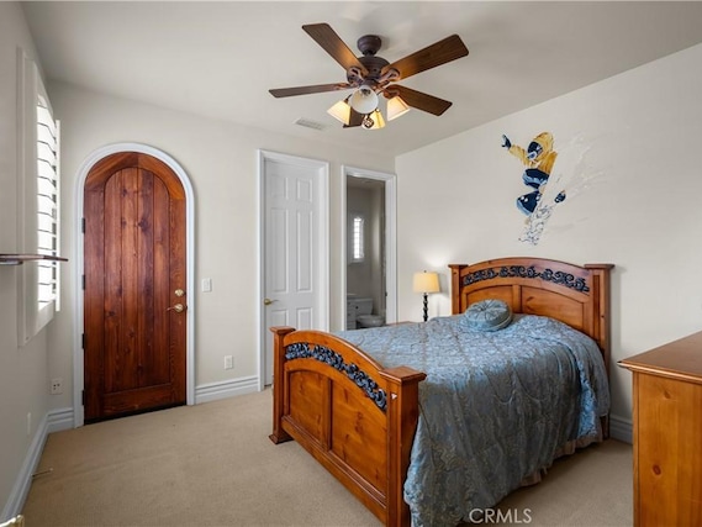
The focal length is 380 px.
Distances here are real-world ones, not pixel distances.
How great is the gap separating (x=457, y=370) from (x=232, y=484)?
1480mm

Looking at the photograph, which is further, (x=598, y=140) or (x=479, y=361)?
(x=598, y=140)

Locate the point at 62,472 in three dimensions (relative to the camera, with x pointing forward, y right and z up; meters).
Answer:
(2.36, -1.78, -1.29)

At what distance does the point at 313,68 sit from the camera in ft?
8.77

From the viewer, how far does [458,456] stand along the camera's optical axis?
171cm

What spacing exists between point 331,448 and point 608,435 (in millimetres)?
2097

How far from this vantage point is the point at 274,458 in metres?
2.50

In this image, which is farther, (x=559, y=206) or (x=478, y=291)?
(x=478, y=291)

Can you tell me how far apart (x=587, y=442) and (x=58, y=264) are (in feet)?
13.0

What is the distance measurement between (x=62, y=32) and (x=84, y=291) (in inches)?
71.7

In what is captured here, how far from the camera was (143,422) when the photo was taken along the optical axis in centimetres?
309

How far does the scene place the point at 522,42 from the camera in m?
2.33

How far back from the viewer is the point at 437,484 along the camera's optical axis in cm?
165

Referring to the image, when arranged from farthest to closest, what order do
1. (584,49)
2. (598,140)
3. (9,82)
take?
1. (598,140)
2. (584,49)
3. (9,82)

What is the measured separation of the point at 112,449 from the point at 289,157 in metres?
2.97

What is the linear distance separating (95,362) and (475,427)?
9.78ft

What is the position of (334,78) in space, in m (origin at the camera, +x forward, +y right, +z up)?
(2.84, -0.12, 1.40)

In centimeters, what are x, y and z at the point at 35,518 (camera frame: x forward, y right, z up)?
(194, -160, -129)

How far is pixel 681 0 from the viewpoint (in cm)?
197

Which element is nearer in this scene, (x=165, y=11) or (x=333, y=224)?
(x=165, y=11)

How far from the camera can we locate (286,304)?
4101mm

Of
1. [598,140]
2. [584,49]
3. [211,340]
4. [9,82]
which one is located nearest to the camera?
[9,82]

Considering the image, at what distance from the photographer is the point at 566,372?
2394 mm
